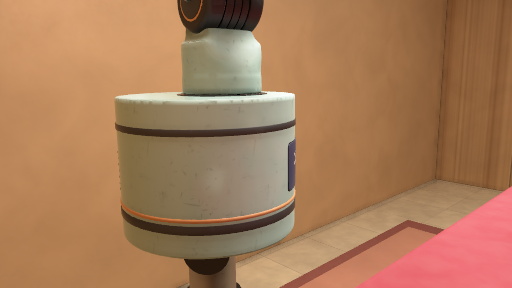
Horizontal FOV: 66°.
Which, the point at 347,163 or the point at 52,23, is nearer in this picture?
the point at 52,23

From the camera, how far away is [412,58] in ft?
12.515

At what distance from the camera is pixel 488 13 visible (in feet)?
12.832

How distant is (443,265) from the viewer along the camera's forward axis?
0.593 metres

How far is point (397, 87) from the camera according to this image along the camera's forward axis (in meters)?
3.683

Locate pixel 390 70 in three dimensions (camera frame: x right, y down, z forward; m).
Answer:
(1.208, -0.660, 3.561)

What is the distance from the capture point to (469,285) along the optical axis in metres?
0.536

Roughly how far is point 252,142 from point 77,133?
4.549 ft

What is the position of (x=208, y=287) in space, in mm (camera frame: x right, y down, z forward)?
(-94, 284, 785)

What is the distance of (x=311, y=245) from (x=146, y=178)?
2318 mm

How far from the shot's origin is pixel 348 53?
121.94 inches

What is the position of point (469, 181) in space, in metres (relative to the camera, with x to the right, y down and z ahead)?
(2.281, 0.401, 4.236)

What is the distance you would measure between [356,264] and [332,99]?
1.222 meters

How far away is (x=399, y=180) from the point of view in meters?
3.926

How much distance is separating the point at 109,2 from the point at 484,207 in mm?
1689

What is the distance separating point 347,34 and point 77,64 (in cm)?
205.1

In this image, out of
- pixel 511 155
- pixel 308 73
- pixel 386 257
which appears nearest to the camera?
pixel 386 257

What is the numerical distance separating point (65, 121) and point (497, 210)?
1.632 m

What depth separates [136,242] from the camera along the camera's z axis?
2.255ft

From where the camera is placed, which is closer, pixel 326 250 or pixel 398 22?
pixel 326 250

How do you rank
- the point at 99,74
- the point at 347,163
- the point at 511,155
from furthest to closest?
the point at 511,155 → the point at 347,163 → the point at 99,74

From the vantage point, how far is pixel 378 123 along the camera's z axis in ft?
11.571

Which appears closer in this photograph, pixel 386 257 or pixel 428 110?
pixel 386 257
